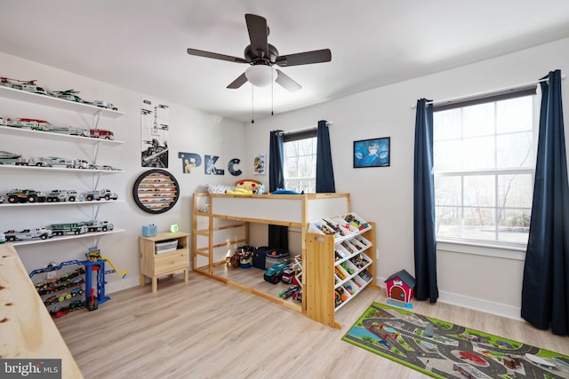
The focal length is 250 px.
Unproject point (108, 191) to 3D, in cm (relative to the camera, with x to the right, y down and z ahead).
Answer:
(-203, 2, 284)

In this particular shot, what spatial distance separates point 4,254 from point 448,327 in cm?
353

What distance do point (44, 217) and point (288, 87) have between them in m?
2.84

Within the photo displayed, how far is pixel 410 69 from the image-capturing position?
104 inches

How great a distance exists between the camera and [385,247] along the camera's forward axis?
307 centimetres

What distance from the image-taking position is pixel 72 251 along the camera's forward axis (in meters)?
2.75

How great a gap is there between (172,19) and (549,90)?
3201 millimetres

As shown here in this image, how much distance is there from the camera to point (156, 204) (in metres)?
3.41

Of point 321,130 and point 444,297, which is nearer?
point 444,297

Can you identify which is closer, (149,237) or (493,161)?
(493,161)

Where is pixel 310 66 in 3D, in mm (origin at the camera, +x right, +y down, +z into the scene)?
(271, -1275, 2533)

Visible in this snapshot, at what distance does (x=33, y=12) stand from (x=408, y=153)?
3578 mm

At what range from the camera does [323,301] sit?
2.32 meters

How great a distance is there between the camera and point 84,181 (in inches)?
111

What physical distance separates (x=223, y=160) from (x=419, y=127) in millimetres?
3020

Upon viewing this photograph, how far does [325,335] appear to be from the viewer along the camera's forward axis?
7.05 feet

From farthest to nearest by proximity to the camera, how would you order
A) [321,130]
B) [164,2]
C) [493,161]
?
[321,130], [493,161], [164,2]

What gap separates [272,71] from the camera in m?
1.88

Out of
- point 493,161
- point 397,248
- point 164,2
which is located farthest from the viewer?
point 397,248

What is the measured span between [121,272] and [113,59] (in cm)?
240

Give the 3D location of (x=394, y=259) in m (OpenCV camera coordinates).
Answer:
(1.34, 0.86, 3.01)

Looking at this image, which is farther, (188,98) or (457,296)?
(188,98)

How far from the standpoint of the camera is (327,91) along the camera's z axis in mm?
3207
